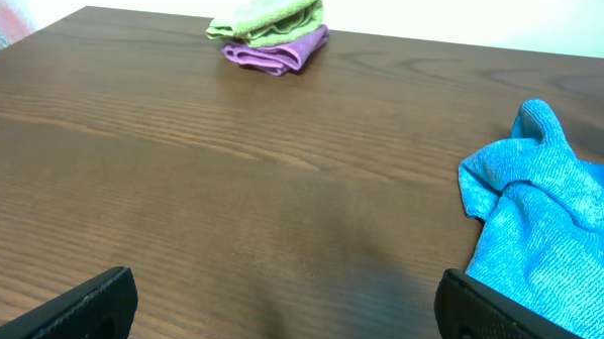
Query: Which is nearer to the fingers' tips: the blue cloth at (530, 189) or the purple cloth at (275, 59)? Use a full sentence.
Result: If you compare the blue cloth at (530, 189) and the purple cloth at (275, 59), the one nearest the gripper jaws is the blue cloth.
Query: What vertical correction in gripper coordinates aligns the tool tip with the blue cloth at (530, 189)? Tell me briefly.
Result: It's 2.2 inches down.
